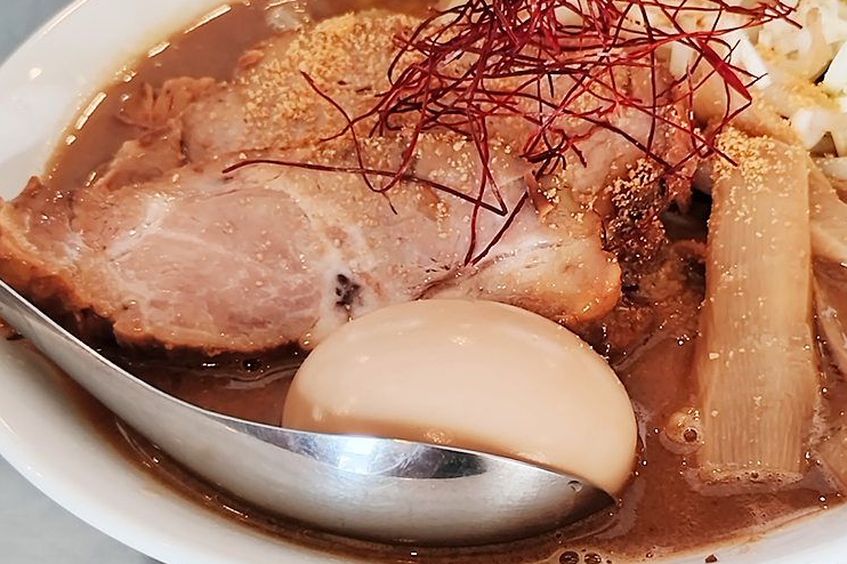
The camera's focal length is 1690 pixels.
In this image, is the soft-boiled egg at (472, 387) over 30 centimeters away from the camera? No
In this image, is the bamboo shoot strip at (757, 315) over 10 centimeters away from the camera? Yes
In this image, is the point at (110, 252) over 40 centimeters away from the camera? No
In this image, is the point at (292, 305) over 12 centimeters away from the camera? Yes
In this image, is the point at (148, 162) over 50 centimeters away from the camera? No
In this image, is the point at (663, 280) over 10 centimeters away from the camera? Yes
